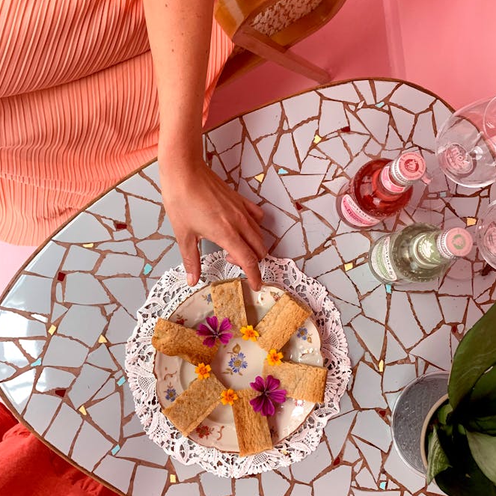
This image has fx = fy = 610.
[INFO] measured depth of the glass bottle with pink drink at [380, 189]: 65.9 centimetres
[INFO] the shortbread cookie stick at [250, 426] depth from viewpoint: 63.4 centimetres
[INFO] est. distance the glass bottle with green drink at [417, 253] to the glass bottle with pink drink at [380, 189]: 8.1 centimetres
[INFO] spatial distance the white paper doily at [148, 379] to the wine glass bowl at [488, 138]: 45.7 centimetres
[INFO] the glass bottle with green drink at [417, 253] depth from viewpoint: 63.3 centimetres
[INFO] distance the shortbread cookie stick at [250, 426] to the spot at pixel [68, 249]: 28.5 centimetres
